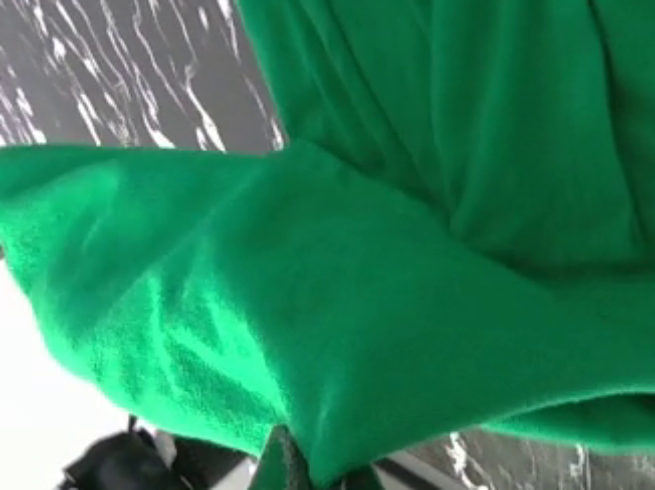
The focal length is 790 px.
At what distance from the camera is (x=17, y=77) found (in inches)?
23.28

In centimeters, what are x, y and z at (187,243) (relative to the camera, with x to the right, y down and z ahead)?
(-3.6, 0.0, 20.2)

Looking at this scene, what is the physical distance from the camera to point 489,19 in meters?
0.231

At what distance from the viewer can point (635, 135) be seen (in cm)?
22.0

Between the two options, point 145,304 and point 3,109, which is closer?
point 145,304

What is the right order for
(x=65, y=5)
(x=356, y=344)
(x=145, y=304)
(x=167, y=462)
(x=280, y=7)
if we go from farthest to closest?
1. (x=167, y=462)
2. (x=65, y=5)
3. (x=280, y=7)
4. (x=145, y=304)
5. (x=356, y=344)

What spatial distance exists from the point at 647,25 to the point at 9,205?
0.590ft

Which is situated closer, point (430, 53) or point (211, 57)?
point (430, 53)

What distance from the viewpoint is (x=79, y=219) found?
8.95 inches

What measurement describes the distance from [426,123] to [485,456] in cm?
19.5

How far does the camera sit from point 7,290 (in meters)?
0.802

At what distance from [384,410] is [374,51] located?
0.173 meters

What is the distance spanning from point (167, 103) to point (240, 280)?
273 millimetres

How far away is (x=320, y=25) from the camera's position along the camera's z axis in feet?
0.953

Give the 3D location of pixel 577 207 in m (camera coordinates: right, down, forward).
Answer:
(0.075, -0.011, 0.238)

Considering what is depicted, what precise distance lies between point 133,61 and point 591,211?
28.3 centimetres

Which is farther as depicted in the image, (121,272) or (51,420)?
(51,420)

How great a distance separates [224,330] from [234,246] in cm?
2.4

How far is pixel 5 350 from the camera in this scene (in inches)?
32.15

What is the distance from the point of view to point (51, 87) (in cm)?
55.2

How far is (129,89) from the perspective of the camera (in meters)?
0.458

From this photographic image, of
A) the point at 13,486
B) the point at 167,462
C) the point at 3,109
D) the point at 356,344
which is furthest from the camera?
the point at 13,486

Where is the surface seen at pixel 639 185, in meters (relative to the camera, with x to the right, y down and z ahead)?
(0.088, -0.016, 0.225)
